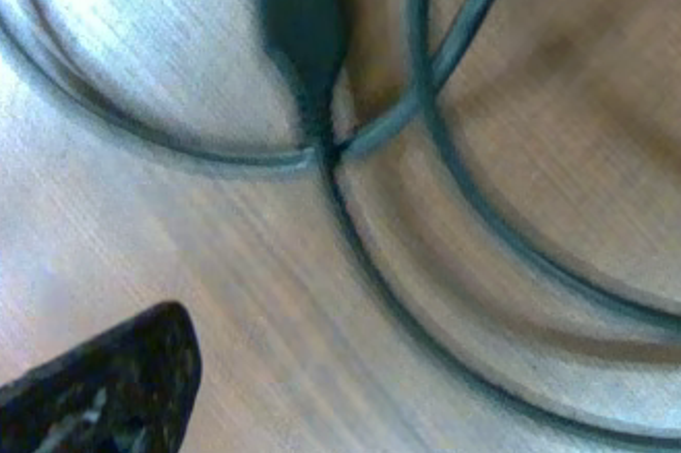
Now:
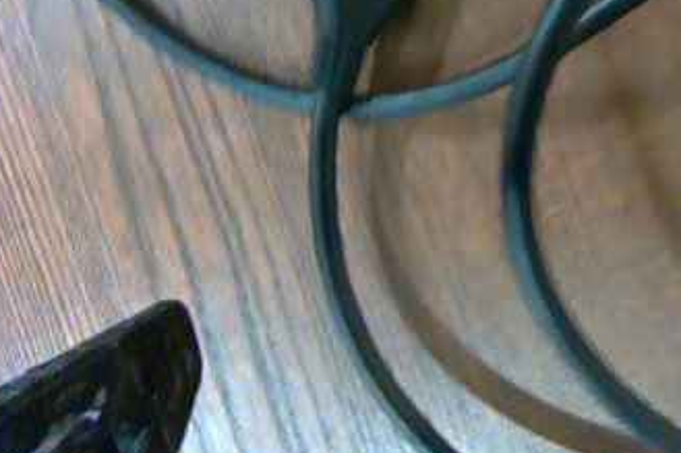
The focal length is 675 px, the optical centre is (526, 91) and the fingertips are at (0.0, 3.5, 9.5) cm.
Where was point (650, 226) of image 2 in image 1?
[623, 151]
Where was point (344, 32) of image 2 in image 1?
[311, 88]
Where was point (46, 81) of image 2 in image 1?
[123, 230]
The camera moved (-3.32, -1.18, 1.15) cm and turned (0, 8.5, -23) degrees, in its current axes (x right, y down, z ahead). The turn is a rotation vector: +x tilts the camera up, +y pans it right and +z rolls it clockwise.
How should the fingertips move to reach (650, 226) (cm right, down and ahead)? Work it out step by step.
Match in image 1: (623, 151)
Lens distortion: small
Without the rotation = (623, 151) rotated by (0, -8.5, 23) degrees = (494, 164)
Parallax in x = 494 − 650 = -156 px
Pixels from centre = 494 − 526 = -32 px
Depth = (focal length × move right − pixels from centre × move ahead) / parallax = (675 × (-3.32) − (-32) × 1.15) / (-156) = (-2241 − (-36.8)) / (-156) = -2204.2 / (-156) = 14.1 cm
Right of the camera = (x − centre x) × depth / focal length = (650 − 526) × 14.1 / 675 = 2.6 cm
Down from the camera = (y − centre y) × depth / focal length = (226 − 91) × 14.1 / 675 = 2.8 cm
From the fingertips = (right, down, depth) − fingertips = (2.6, 2.8, 14.1) − (0.0, 3.5, 9.5) = (2.6, -0.7, 4.6) cm
If I closed now, would that point be between the fingertips? no
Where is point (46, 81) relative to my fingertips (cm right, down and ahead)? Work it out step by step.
Match in image 1: (123, 230)
Lens distortion: small
Without the rotation = (123, 230) rotated by (0, -8.5, 23) degrees = (-51, 37)
Parallax in x = -51 − 46 = -97 px
Pixels from centre = -51 − 526 = -577 px
Depth = (focal length × move right − pixels from centre × move ahead) / parallax = (675 × (-3.32) − (-577) × 1.15) / (-97) = (-2241 − (-663.55)) / (-97) = -1577.45 / (-97) = 16.3 cm
Right of the camera = (x − centre x) × depth / focal length = (46 − 526) × 16.3 / 675 = -11.6 cm
Down from the camera = (y − centre y) × depth / focal length = (81 − 91) × 16.3 / 675 = -0.2 cm
From the fingertips = (right, down, depth) − fingertips = (-11.6, -0.2, 16.3) − (0.0, 3.5, 9.5) = (-11.6, -3.7, 6.8) cm
If I closed now, would that point be between the fingertips? no
